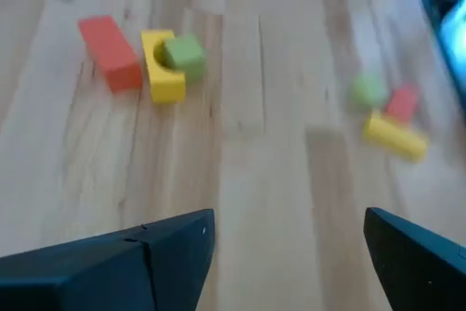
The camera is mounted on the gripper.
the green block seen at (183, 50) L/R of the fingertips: left
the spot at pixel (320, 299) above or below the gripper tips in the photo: below
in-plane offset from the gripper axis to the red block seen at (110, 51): 14.4 centimeters left, 6.4 centimeters up
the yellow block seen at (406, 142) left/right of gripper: right
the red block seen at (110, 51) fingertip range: 24.1 centimeters
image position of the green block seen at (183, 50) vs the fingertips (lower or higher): higher
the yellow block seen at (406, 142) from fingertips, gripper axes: 14.6 centimeters right, 2.9 centimeters down, 22.6 centimeters forward
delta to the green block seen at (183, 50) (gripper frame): 8.6 centimeters left, 6.5 centimeters up, 20.5 centimeters forward
